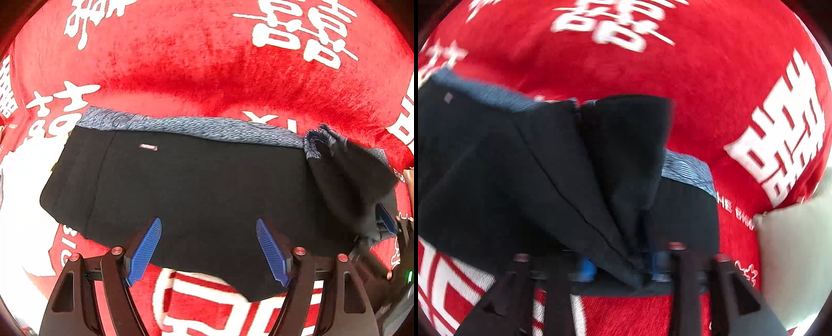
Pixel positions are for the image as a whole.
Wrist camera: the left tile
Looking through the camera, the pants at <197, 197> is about 159 mm away.
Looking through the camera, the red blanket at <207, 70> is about 203 mm away.
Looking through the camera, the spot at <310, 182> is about 167 mm away.
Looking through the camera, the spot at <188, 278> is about 140 mm away.
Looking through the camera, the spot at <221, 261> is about 134 mm away.
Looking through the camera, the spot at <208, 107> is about 247 mm away.
